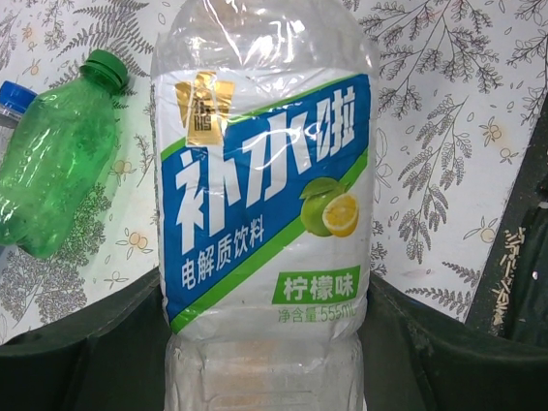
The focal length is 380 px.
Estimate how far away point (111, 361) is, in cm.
8.0
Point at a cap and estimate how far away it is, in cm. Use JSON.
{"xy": [16, 97], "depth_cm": 28.7}
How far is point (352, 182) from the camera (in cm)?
9.8
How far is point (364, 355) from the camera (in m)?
0.118
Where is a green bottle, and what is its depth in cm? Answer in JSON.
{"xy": [63, 139], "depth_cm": 25.9}
